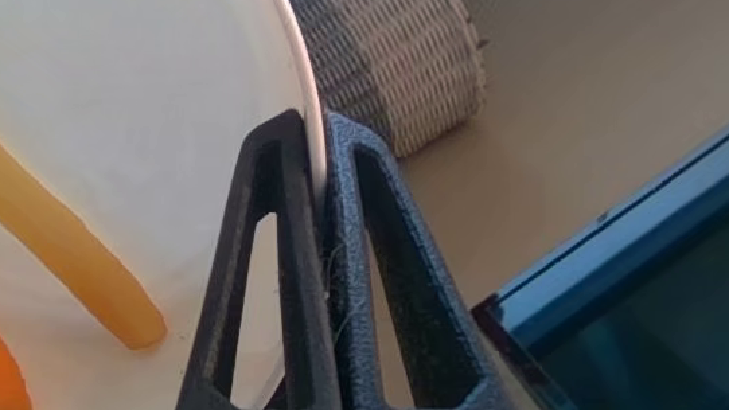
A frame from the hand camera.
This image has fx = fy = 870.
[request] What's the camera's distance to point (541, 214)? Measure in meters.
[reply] Around 1.080 meters.
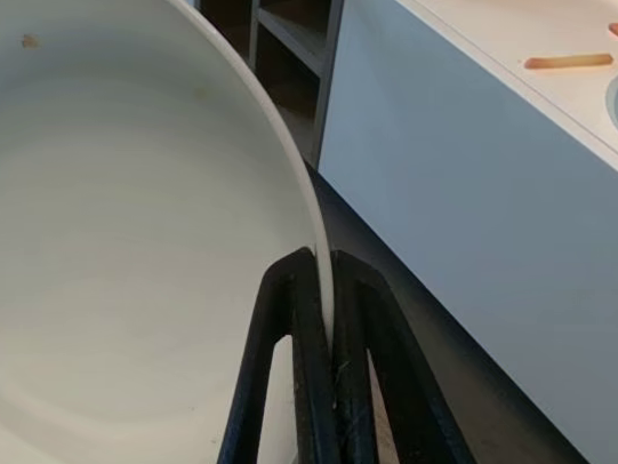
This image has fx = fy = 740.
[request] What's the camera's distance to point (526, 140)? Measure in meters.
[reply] Around 0.712 meters.
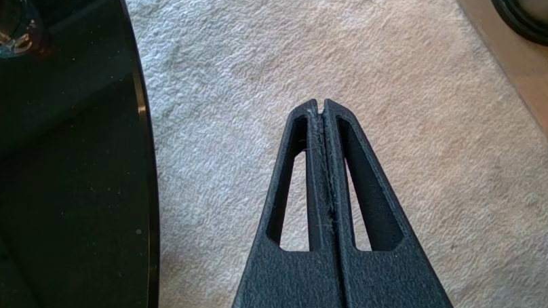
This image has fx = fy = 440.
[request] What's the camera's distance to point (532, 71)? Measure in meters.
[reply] Around 0.682 meters.
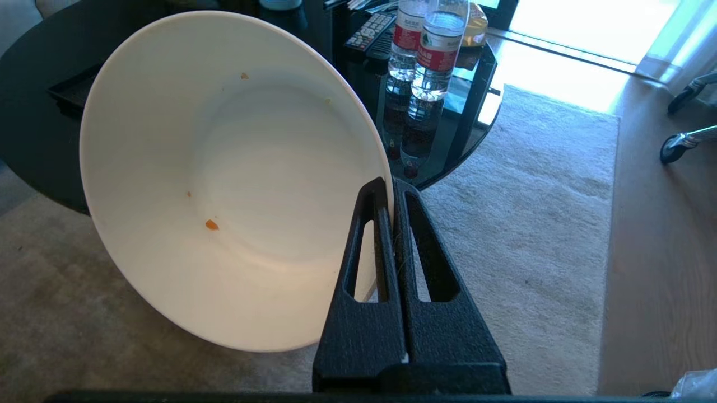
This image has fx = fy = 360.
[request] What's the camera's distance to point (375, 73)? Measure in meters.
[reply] Around 0.697 meters.
